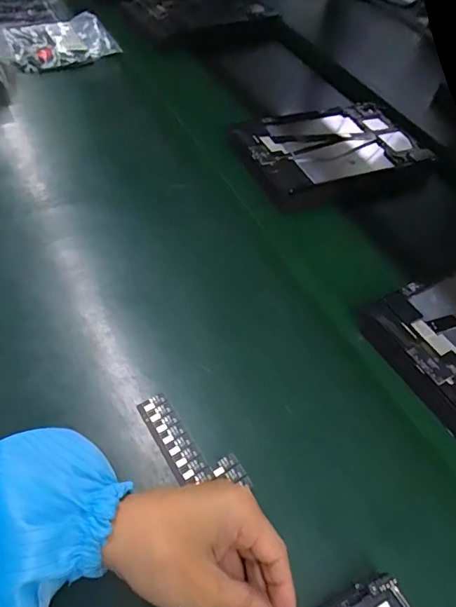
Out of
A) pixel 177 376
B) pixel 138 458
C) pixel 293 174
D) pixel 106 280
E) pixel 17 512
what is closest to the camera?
pixel 17 512

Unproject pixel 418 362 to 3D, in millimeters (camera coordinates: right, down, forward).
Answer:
(161, 49, 366)

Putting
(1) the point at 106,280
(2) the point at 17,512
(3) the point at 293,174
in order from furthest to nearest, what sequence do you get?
(3) the point at 293,174 → (1) the point at 106,280 → (2) the point at 17,512

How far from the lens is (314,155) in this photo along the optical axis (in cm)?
53.8

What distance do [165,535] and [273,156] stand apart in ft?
1.38

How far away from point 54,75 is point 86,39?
0.07 m

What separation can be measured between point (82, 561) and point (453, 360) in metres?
0.32

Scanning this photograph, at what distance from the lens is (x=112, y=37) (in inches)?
24.65

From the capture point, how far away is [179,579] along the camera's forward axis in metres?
0.23

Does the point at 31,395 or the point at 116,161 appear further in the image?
the point at 116,161

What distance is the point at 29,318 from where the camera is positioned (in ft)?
1.24

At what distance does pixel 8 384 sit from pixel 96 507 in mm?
156

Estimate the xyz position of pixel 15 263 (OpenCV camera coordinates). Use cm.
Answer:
(-20.7, -3.9, 42.1)

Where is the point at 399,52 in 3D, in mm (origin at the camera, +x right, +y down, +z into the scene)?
(348, -509, 879)

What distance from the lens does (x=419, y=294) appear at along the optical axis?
417mm

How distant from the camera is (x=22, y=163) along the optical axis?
1.594 feet

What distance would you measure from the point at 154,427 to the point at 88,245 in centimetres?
21.7

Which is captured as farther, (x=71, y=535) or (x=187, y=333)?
(x=187, y=333)

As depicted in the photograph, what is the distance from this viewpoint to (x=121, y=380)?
353mm

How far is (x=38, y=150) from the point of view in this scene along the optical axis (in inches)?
19.63

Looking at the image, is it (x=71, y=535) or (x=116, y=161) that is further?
(x=116, y=161)

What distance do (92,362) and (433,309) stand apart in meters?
0.32

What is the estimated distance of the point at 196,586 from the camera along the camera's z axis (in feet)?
0.75
